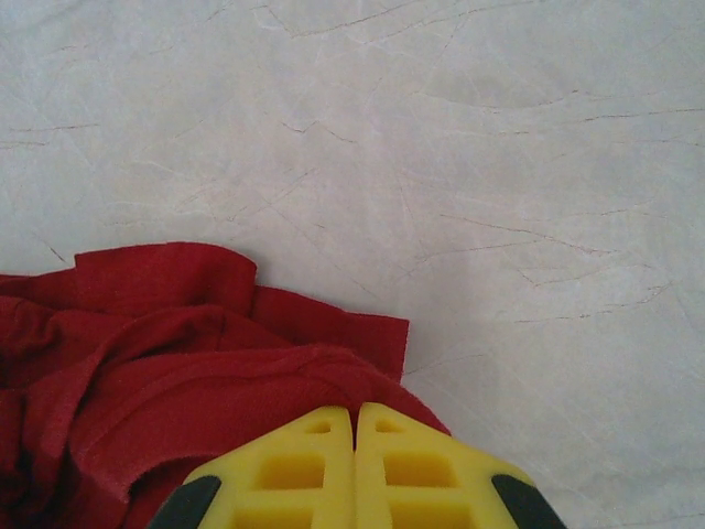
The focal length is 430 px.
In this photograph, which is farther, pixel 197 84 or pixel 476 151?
pixel 197 84

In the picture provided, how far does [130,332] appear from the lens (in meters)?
0.15

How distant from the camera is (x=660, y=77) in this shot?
152 millimetres

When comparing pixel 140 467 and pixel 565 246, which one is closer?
pixel 140 467

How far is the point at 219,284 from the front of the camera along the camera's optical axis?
0.17 meters

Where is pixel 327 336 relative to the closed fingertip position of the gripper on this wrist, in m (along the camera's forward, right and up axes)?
(0.070, -0.009, 0.009)

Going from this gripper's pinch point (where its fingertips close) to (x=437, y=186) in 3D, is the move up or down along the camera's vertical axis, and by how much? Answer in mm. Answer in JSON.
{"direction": "up", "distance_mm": 65}

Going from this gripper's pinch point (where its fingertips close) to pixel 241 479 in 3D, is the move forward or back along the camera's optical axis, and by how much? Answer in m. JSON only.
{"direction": "back", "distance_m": 0.029}

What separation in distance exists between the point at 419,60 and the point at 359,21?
29mm

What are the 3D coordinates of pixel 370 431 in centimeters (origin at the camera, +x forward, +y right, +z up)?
(7.8, 0.4, -3.0)

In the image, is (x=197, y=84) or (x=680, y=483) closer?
(x=680, y=483)

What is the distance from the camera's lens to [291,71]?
0.578ft

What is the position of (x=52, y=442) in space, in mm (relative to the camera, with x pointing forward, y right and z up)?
(139, -96, -57)

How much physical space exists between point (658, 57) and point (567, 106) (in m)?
0.03

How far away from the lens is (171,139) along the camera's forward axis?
185 millimetres

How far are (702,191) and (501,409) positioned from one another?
103mm

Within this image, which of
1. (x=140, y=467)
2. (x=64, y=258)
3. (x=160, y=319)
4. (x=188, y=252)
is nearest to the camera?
(x=140, y=467)

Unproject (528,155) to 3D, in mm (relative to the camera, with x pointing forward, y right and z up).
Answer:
(159, 67, 41)

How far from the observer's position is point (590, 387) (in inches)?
6.07

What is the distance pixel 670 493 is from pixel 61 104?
290 mm

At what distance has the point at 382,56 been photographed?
0.17 meters

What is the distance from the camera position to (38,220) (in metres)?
0.20

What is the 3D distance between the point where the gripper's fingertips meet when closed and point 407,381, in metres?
0.08

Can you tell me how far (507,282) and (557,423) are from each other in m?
0.05

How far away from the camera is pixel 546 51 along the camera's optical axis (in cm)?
15.9

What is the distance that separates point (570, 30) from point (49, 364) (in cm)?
23.6

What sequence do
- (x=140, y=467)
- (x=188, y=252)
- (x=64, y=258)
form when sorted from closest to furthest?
(x=140, y=467), (x=188, y=252), (x=64, y=258)
